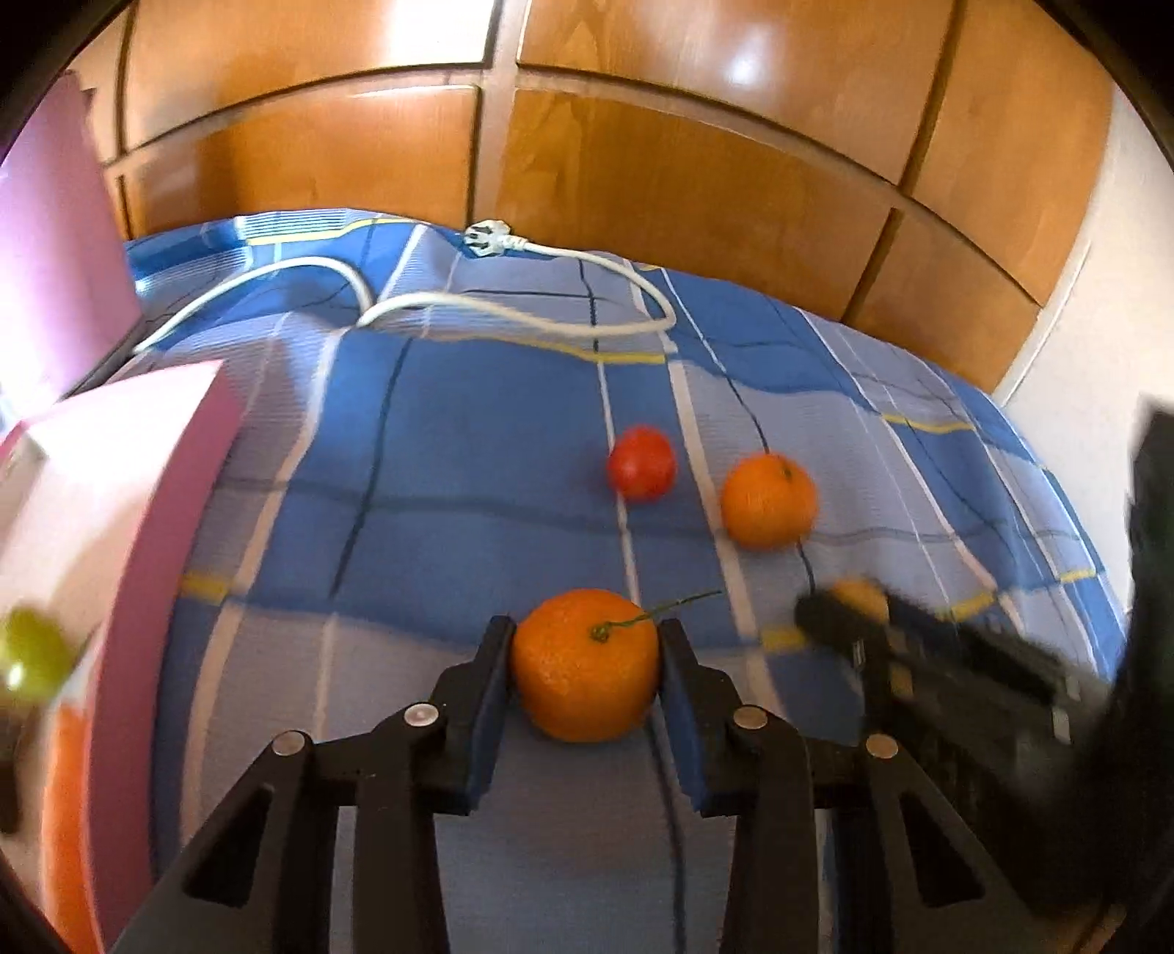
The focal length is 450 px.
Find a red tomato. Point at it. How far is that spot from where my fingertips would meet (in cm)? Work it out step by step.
Where the fingertips would meet: pixel (582, 628), depth ≈ 13.1 cm
Red tomato: pixel (642, 465), depth ≈ 16.2 cm
Forward = object depth - fingertip depth = 16.2 - 13.1 = 3.1 cm
Right of the fingertips ≈ 2.2 cm
Down from the fingertips ≈ -5.1 cm
Straight-line distance = √(forward² + right² + down²) = √(3.1² + 2.2² + (-5.1)²) = 6.4 cm
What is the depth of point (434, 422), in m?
0.170
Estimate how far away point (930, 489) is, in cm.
22.6
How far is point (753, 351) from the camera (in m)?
0.271
